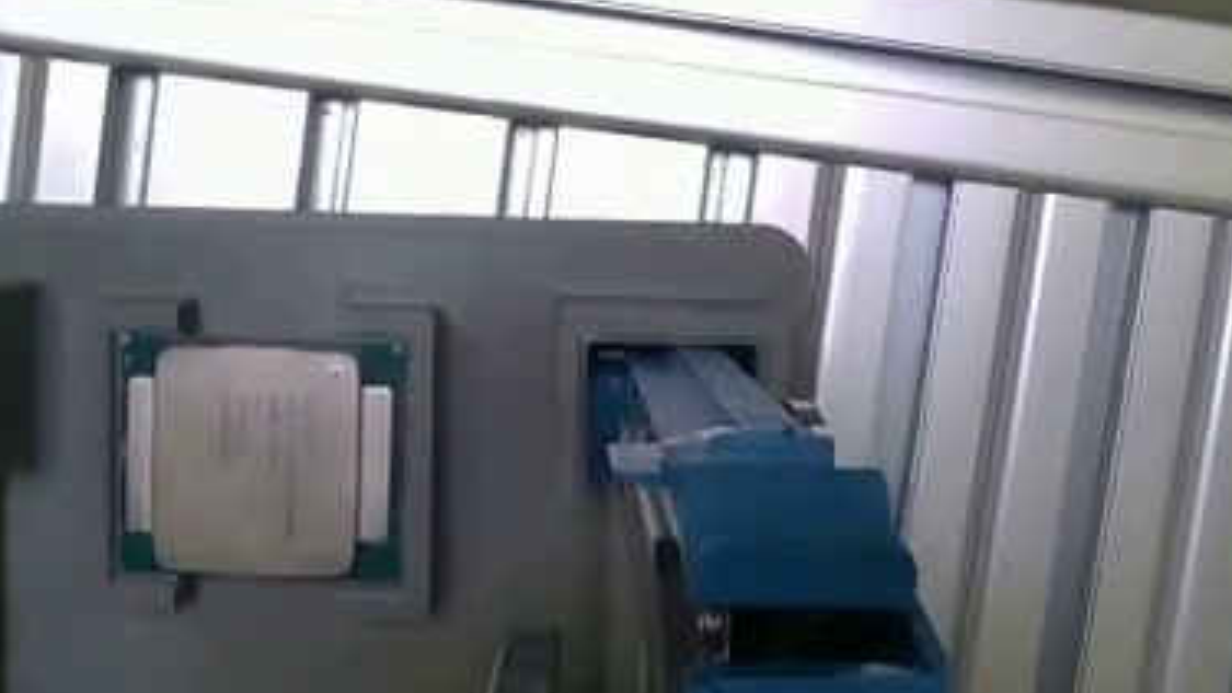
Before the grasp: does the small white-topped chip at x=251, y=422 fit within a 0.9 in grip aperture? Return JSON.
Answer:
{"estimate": false}
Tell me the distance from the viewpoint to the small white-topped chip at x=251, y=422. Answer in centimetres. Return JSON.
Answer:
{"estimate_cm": 23.9}
